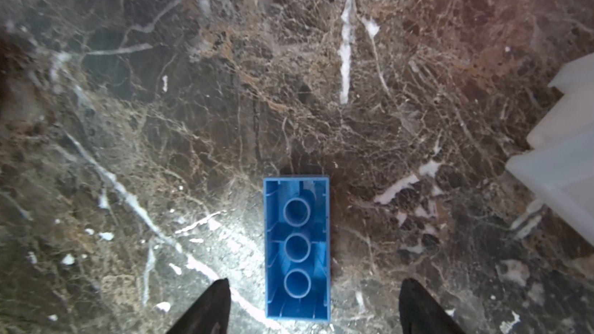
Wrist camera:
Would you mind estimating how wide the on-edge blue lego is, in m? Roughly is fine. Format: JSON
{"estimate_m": 0.03}

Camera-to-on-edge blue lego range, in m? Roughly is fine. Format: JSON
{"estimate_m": 0.13}

